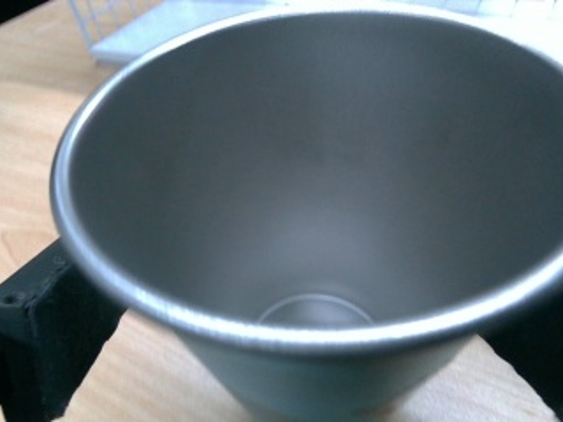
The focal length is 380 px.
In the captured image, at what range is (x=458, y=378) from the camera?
13.9cm

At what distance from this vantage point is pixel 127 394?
14.4cm

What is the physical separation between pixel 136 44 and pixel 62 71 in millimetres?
82

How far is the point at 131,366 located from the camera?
0.15 meters

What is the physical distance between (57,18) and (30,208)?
35.9 centimetres

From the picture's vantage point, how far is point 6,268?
0.19 metres

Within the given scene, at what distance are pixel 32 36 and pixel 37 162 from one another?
0.884 ft

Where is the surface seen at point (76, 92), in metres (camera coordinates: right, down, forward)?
(-0.177, -0.103, 0.318)

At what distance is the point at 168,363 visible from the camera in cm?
15.1

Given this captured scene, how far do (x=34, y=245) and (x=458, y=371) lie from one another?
0.21 m

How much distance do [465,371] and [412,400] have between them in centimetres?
2.3

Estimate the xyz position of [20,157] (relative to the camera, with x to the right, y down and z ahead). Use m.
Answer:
(-0.187, -0.038, 0.261)

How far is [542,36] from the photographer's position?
27.2cm

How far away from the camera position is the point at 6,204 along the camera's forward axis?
0.745 ft

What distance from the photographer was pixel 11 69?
36.8 cm

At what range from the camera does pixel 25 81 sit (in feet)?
1.14

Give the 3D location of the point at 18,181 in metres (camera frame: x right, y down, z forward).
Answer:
(-0.174, -0.019, 0.241)
